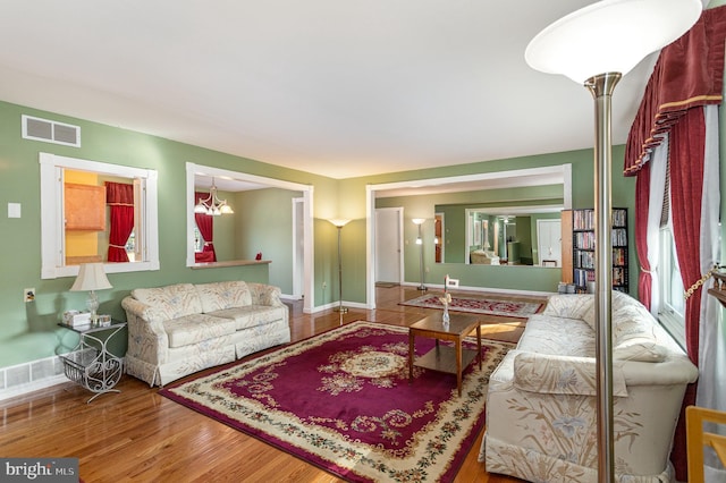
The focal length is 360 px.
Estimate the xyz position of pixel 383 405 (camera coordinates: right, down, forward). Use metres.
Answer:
(0.16, 1.27, 2.77)

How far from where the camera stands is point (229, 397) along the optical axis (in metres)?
2.91

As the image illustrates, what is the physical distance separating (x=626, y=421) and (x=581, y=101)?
2.60 metres

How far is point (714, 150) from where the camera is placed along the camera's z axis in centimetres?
159

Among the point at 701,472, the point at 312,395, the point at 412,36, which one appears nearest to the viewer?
the point at 701,472

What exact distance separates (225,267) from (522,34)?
13.6 ft

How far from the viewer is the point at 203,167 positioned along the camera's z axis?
455 centimetres

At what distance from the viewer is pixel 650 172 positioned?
3.17m

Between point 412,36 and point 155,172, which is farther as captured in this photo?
point 155,172

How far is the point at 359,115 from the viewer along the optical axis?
340cm

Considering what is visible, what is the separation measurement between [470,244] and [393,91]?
6394 mm

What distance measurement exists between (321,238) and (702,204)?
5398 mm

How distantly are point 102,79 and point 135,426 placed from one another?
252 centimetres

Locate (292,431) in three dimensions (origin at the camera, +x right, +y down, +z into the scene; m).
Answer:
(-0.48, 1.28, 2.42)

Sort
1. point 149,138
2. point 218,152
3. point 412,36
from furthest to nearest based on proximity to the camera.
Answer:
point 218,152, point 149,138, point 412,36

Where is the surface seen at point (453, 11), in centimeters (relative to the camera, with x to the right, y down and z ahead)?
(48, -121, 189)

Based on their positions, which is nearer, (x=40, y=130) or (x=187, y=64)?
(x=187, y=64)

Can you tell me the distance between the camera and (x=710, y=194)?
1.59 m

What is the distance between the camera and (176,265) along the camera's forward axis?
423cm

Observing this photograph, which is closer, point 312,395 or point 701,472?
point 701,472

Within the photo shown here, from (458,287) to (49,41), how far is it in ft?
26.6

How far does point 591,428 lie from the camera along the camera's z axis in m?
1.78

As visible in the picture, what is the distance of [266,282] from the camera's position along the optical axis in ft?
18.1
